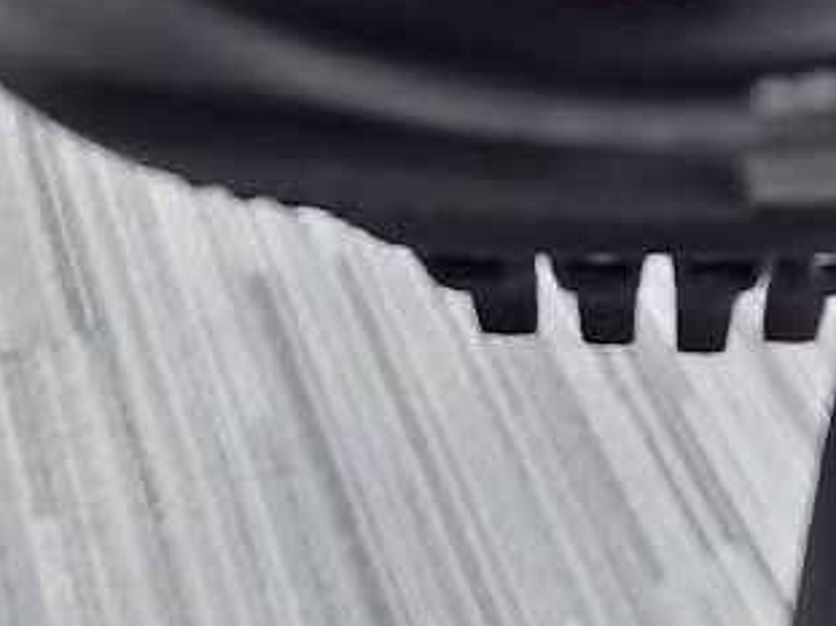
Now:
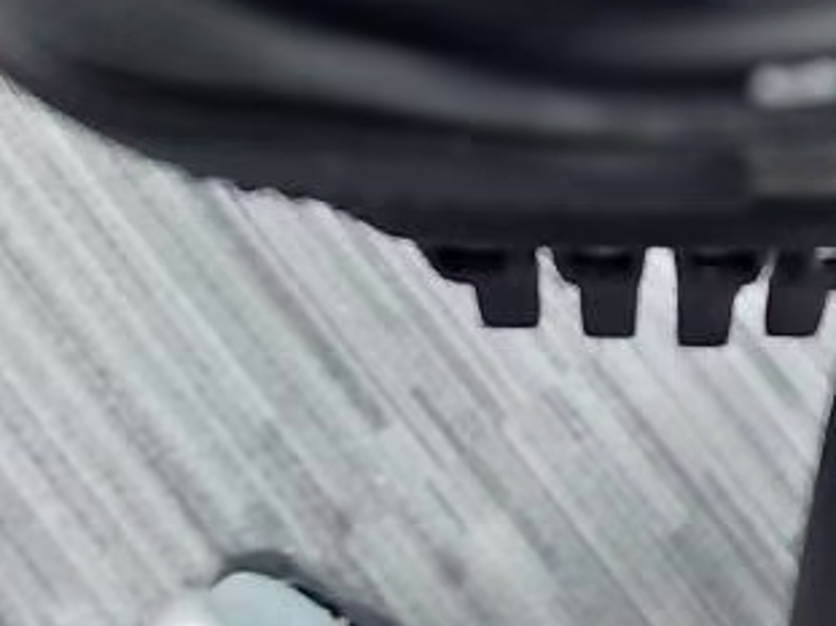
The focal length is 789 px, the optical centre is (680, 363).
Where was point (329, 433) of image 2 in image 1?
out of view
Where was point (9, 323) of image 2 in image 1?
[137, 607]
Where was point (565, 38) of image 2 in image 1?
on the gripper
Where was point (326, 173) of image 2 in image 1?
on the gripper
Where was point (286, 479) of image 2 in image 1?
out of view
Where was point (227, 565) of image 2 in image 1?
out of view
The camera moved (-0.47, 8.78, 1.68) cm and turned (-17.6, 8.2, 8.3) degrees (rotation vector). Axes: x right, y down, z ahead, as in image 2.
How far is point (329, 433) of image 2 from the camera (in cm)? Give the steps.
Same point in image 1: out of view, so can't triangulate
Depth ~ 56.3 cm
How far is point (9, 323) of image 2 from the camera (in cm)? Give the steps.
Same point in image 1: (137, 607)
Lens distortion: small
With the camera's turn undone = (137, 607) rotated by (17.6, -8.2, -8.3) degrees = (22, 457)
Parallax in y = 457 - 323 = 134 px
Pixels from centre = 457 - 363 = 94 px
Depth = (focal length * move down - pixels from centre * move ahead) / parallax = (789 * 8.78 - 94 * 1.68) / 134 = (6927.42 - 157.92) / 134 = 6769.5 / 134 = 50.5 cm
